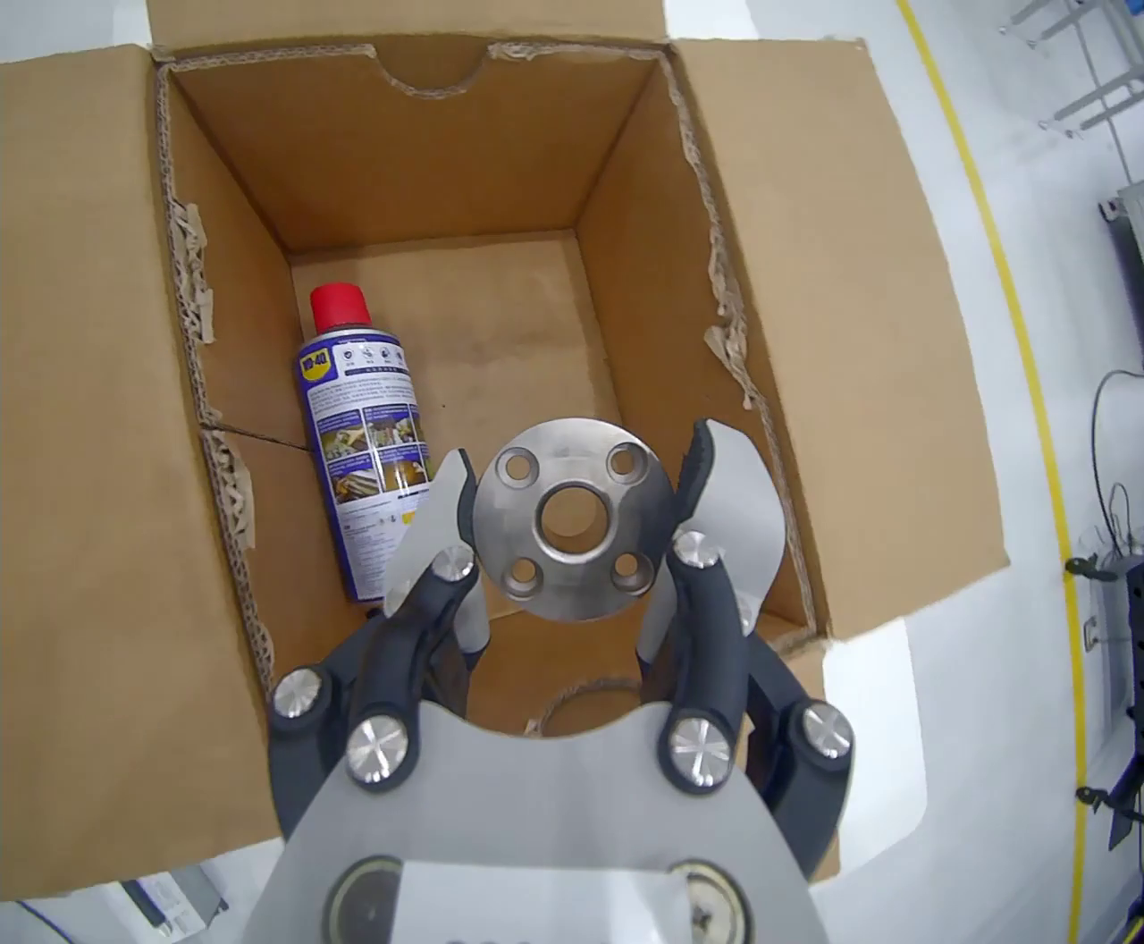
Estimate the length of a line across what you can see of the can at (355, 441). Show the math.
True size ~ 6.1 cm
Edges: (313, 451), (421, 426)
Apparent size = sqrt((421 - 313)**2 + (451 - 426)**2) = 111 px
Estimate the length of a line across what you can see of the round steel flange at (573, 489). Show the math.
True size ~ 5.1 cm
Edges: (573, 418), (573, 620)
Apparent size = 620 - 418 = 202 px
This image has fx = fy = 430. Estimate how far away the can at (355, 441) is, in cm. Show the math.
Distance from the camera = focal length * true size / apparent size = 430 * 6.1 / 111 = 23.6 cm
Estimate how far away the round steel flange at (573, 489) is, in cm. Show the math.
Distance from the camera = focal length * true size / apparent size = 430 * 5.1 / 202 = 10.9 cm
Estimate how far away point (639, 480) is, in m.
0.110
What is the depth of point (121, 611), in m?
0.128
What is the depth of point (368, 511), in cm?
23.5
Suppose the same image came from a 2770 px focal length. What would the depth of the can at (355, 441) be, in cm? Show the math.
Distance from the camera = focal length * true size / apparent size = 2770 * 6.1 / 111 = 152.2 cm
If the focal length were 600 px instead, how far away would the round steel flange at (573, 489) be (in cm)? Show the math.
Distance from the camera = focal length * true size / apparent size = 600 * 5.1 / 202 = 15.1 cm
